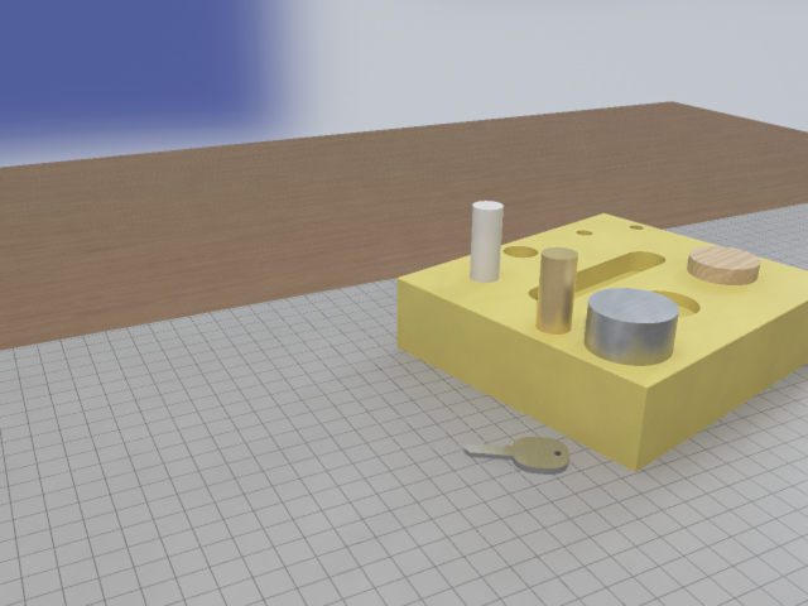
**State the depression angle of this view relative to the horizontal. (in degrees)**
23°

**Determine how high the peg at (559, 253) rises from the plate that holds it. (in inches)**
1.6 inches

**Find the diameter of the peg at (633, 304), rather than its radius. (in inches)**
1.7 inches

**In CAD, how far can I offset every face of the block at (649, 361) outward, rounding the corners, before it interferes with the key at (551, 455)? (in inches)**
0.4 inches

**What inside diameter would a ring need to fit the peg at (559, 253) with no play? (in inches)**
0.7 inches

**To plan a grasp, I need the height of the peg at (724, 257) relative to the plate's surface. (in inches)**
0.4 inches

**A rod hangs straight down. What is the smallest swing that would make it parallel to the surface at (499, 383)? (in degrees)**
0°

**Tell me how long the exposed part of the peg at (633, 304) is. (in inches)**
0.9 inches

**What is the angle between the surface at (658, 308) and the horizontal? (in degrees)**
0°

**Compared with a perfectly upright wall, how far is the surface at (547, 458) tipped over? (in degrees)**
89°

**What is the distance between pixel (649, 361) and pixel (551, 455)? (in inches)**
2.6 inches

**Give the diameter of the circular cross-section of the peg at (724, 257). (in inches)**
1.6 inches

